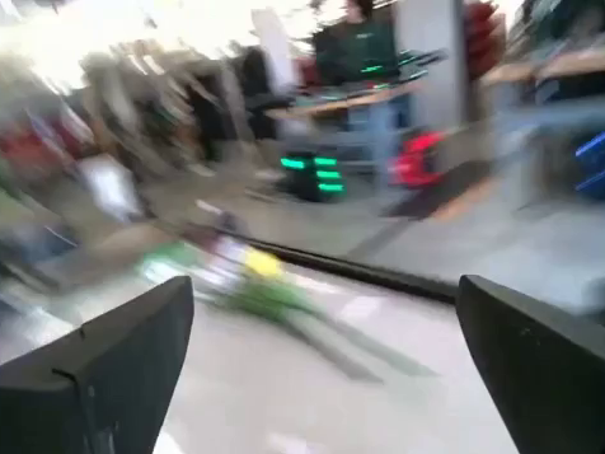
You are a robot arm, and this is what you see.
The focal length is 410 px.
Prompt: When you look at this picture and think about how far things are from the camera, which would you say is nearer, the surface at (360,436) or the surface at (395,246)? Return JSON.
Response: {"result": "surface at (360,436)"}

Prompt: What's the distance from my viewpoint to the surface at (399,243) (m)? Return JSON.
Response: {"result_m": 2.58}

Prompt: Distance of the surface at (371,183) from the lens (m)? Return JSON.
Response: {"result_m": 3.99}

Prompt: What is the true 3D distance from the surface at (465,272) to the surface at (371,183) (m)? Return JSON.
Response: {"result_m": 2.04}

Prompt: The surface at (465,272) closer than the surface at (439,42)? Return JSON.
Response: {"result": true}

